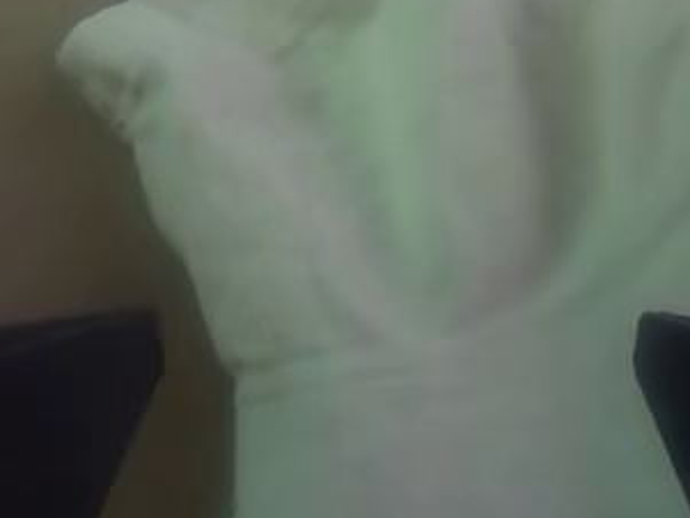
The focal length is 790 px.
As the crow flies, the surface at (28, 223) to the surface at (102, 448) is 12.2 cm.
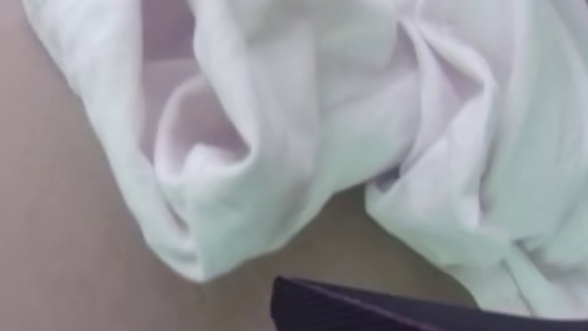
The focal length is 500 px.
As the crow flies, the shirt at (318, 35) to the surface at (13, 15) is 12.1 cm.
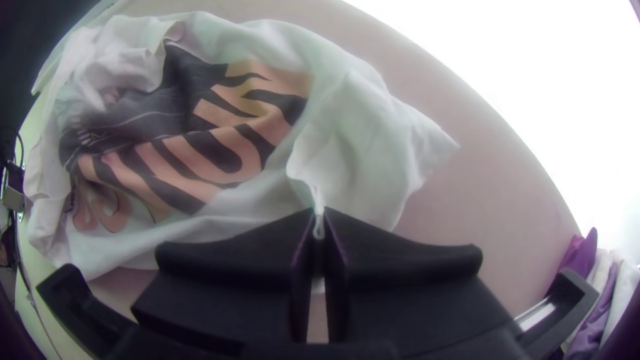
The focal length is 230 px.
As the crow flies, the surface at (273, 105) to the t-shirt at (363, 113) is 7.0 cm.
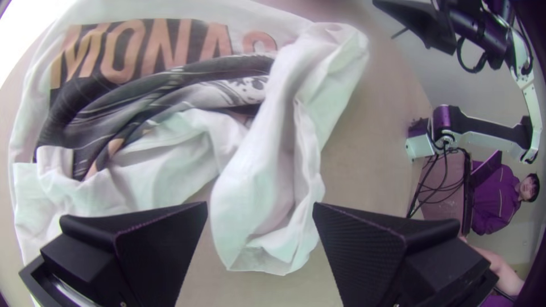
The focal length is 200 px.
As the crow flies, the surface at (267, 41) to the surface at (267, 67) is 8.3 cm.
